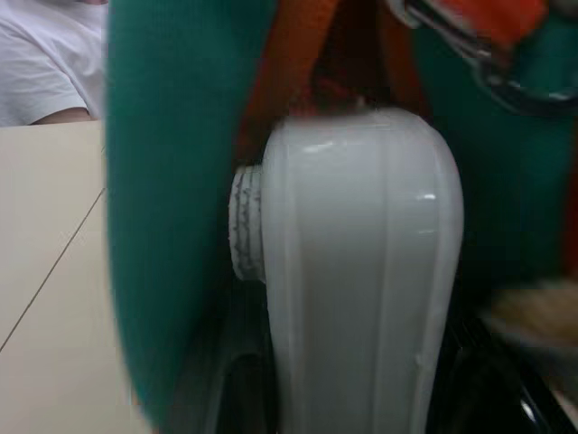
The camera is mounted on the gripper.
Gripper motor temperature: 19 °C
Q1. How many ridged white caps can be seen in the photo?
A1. One

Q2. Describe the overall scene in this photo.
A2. A glossy white plastic object with a ridged round piece on its side fills the middle of the view, close to the camera. Behind it is green material with orange-red parts, and a metal clip is visible at the top right. A pale surface and part of someone in a white top appear on the left.

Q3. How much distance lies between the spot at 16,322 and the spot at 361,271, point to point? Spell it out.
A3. Thirty-four centimetres

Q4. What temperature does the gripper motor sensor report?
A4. The gripper motor sensor reports 19 °C.

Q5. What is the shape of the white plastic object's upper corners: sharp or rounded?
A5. Rounded

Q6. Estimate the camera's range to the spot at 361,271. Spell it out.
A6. Six centimetres

